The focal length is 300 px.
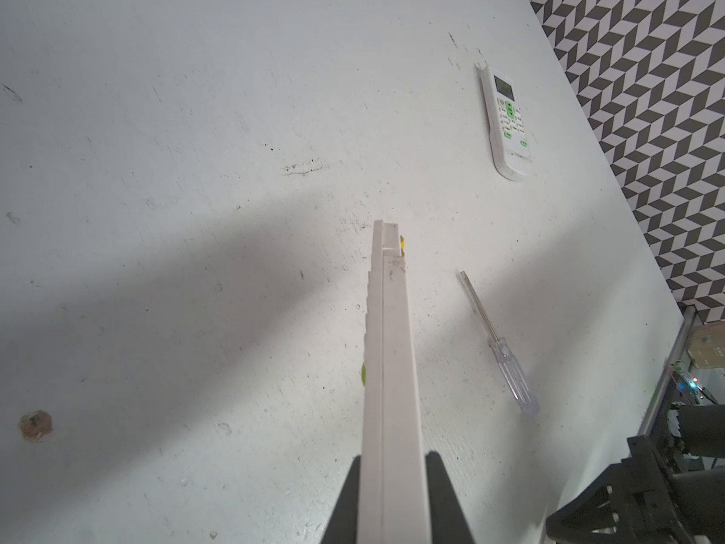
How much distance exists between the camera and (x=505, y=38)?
50.9cm

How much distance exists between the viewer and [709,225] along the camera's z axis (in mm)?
516

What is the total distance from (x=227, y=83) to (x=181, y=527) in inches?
10.61

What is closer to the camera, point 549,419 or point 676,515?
point 676,515

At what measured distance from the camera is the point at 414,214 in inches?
11.56

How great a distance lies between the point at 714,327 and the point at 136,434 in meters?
0.814

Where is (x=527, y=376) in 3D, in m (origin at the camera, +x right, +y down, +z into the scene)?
(0.169, 0.100, 0.296)

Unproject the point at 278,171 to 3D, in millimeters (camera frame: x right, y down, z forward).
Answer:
(-62, -70, 243)

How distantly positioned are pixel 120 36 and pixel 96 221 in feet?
0.409

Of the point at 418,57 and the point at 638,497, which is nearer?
the point at 638,497

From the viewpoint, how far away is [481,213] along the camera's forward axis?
1.120 feet

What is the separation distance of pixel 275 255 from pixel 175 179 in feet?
0.242

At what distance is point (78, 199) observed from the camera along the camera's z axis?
18.2cm

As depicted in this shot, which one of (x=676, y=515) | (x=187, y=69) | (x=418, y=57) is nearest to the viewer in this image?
(x=676, y=515)

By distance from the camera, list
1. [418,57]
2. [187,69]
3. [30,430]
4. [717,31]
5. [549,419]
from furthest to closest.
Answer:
[717,31] > [418,57] > [549,419] > [187,69] > [30,430]

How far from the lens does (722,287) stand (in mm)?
526

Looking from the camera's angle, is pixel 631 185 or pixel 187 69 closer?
pixel 187 69

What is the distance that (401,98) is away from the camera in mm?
339

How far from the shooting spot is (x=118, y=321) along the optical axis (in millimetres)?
170

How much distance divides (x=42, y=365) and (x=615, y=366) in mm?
538

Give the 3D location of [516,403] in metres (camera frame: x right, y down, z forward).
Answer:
(0.148, 0.119, 0.277)

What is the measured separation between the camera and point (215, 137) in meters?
0.229

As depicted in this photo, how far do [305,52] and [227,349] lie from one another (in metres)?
0.255
